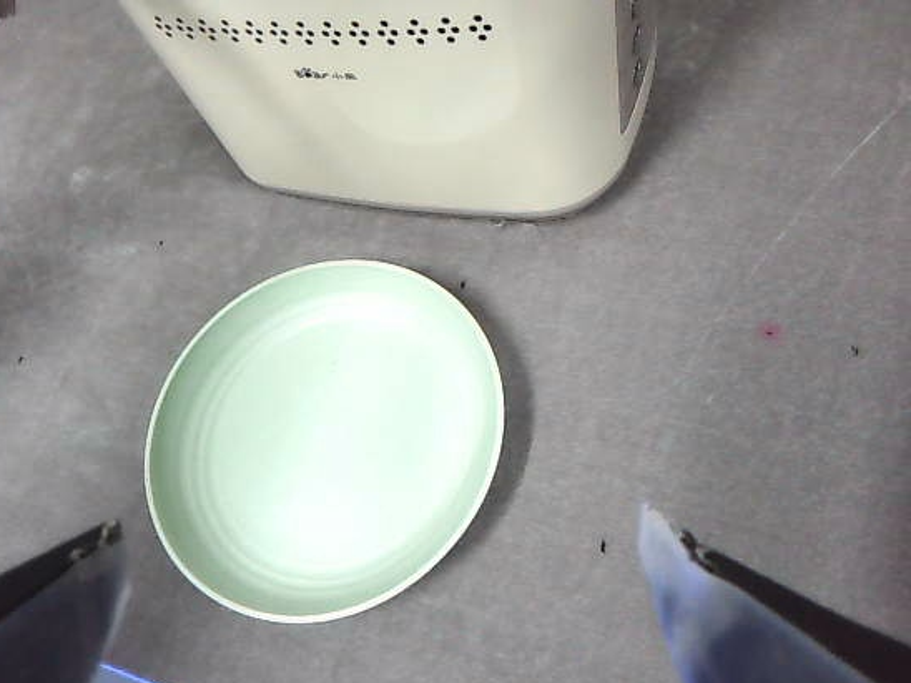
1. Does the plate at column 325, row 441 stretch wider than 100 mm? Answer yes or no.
yes
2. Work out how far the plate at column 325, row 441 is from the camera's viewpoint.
41.0 cm
